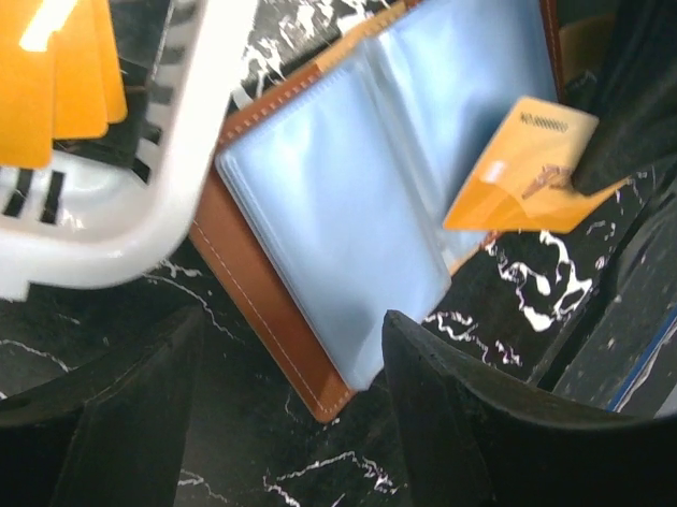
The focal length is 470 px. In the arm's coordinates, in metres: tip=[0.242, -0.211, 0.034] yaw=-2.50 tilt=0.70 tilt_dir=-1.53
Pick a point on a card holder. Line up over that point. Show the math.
Card holder: at (310, 171)
Spot straight below the gripper: (289, 317)
Gap right in the image ≈ 0.006 m
Gap up in the image ≈ 0.047 m
Image right, in the arm's axes = (cos(yaw), sin(yaw)) = (cos(-2.50), sin(-2.50)) = (-0.801, -0.598)
Image up, in the arm's axes = (-sin(yaw), cos(yaw)) = (0.598, -0.801)
Move = gap right * image right + gap up * image up = 0.006 * (-0.801, -0.598) + 0.047 * (0.598, -0.801) = (0.023, -0.041) m
New position = tip + move = (0.242, -0.211) + (0.023, -0.041) = (0.265, -0.252) m
Length of the move = sqrt(0.023^2 + (-0.041)^2) = 0.047 m
Already lined up (within 0.02 m)? 0.047 >= 0.02, so no
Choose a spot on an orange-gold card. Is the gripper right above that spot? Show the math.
Orange-gold card: at (518, 196)
Spot straight below the gripper: (289, 317)
Gap right in the image ≈ 0.099 m
Gap up in the image ≈ 0.032 m
Image right, in the arm's axes = (cos(yaw), sin(yaw)) = (cos(-2.50), sin(-2.50)) = (-0.801, -0.598)
Image up, in the arm's axes = (-sin(yaw), cos(yaw)) = (0.598, -0.801)
Move = gap right * image right + gap up * image up = 0.099 * (-0.801, -0.598) + 0.032 * (0.598, -0.801) = (-0.060, -0.085) m
New position = tip + move = (0.242, -0.211) + (-0.060, -0.085) = (0.182, -0.296) m
Length of the move = sqrt((-0.060)^2 + (-0.085)^2) = 0.104 m
Lined up (within 0.02 m)? 0.104 >= 0.02, so no
